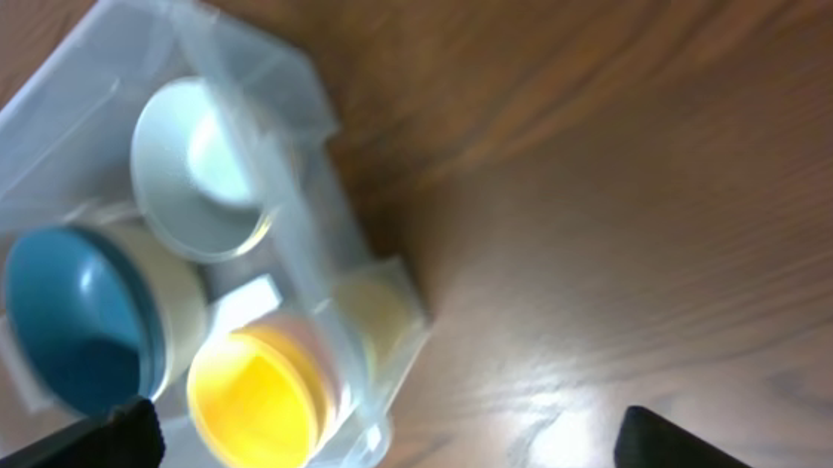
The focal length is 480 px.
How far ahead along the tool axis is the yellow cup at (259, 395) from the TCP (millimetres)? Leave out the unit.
138
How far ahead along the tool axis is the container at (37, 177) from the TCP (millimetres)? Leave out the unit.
294
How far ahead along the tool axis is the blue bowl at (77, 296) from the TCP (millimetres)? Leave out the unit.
315
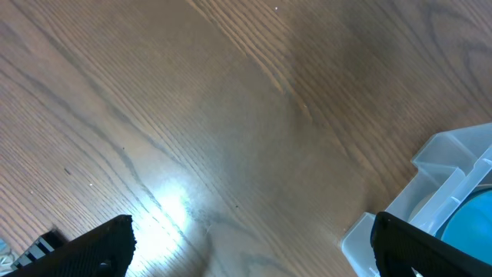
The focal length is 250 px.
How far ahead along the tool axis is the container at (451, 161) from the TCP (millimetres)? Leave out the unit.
251
